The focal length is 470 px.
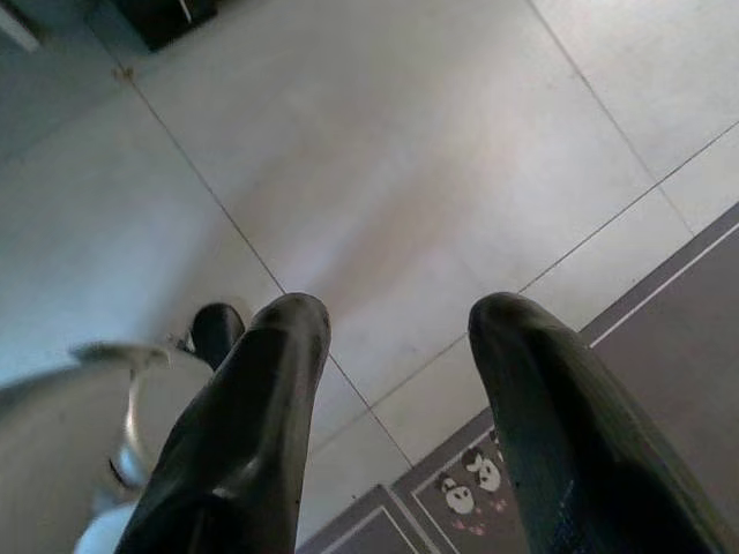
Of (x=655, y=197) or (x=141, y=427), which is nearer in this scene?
(x=141, y=427)

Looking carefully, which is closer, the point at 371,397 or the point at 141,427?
the point at 141,427

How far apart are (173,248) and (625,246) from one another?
69.8cm

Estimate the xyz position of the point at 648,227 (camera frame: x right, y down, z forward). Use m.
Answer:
(0.456, -0.074, 0.765)

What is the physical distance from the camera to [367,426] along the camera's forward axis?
69.4 cm

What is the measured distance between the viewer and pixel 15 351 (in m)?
0.631

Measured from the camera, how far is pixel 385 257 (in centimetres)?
69.8

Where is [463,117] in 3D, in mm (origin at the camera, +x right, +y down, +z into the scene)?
(144, -240, 721)

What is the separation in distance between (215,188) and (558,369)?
0.662m

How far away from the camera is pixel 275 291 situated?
674 mm

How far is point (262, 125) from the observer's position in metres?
0.677

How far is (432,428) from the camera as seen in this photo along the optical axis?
2.317ft

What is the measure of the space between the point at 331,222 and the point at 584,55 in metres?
0.495

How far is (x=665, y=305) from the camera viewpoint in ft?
2.523

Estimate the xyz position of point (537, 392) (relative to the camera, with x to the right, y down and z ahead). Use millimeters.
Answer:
(25, 18, 70)

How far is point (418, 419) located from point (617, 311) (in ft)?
1.207

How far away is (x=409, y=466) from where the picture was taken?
70.2 centimetres

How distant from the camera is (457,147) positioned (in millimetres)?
718

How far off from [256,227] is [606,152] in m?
0.569

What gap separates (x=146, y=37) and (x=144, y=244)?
0.282 meters

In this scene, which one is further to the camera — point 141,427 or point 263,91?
point 263,91
